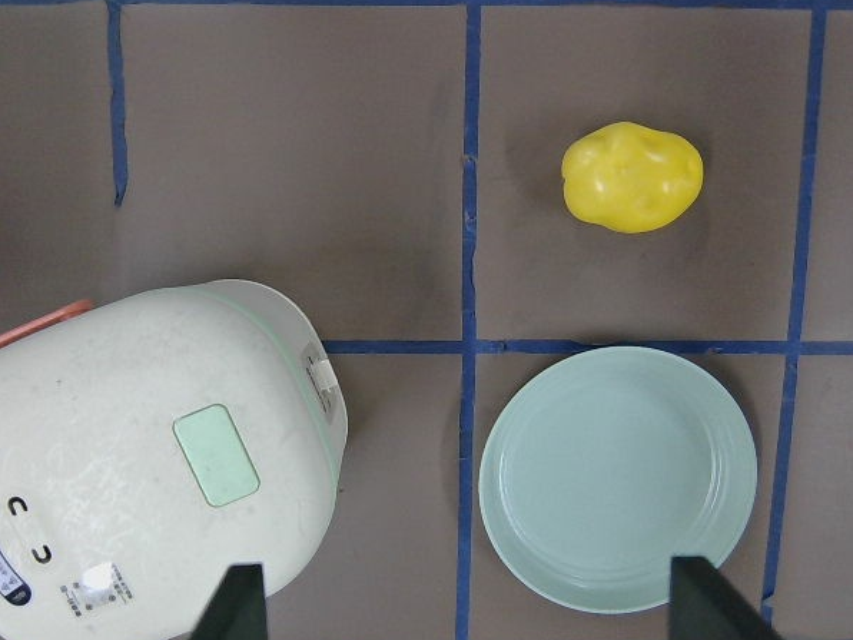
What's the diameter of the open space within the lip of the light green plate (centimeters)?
19

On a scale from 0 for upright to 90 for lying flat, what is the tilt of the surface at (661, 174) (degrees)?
86

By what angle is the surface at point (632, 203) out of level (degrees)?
22

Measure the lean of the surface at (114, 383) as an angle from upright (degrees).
85

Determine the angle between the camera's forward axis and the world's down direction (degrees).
8

